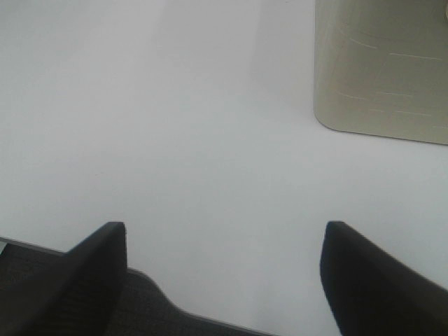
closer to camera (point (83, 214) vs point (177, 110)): Point (83, 214)
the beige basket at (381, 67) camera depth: 32.7 centimeters
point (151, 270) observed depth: 32.7 centimeters
